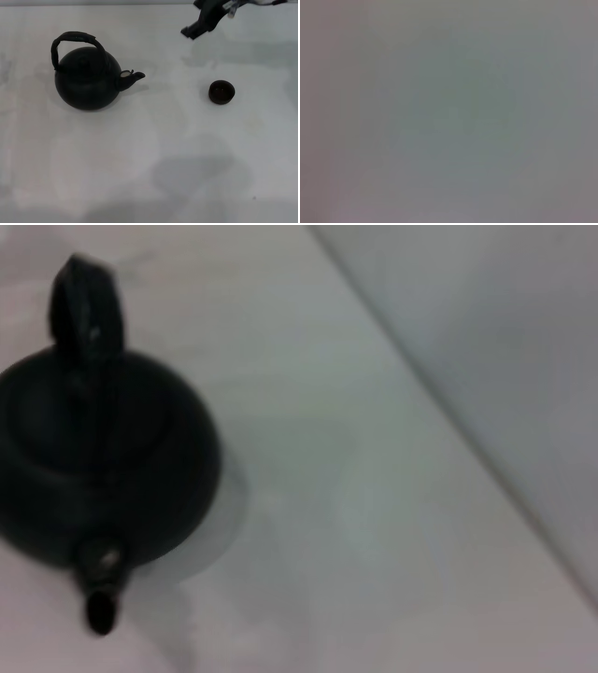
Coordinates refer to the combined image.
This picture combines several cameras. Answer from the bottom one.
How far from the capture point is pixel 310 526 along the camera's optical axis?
1.147 feet

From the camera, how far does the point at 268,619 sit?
0.313 m

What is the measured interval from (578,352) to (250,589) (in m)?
0.235

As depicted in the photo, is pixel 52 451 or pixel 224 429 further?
pixel 224 429

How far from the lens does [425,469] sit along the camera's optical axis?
39.2 centimetres

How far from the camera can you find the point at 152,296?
0.433 meters

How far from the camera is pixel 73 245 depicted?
0.446 metres

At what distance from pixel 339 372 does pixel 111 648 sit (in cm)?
24.5

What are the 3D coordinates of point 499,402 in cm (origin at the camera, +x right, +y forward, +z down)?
(13.5, 39.7, -3.3)

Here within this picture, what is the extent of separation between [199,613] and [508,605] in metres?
0.183

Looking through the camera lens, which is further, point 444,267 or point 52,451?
point 444,267

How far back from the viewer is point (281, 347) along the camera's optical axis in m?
0.430

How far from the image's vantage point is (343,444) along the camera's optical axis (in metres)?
0.390

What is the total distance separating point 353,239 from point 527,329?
0.634 ft

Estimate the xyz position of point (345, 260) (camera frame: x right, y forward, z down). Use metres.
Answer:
(0.035, 0.503, -0.168)

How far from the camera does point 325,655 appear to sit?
12.12 inches

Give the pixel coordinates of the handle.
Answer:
(86, 305)
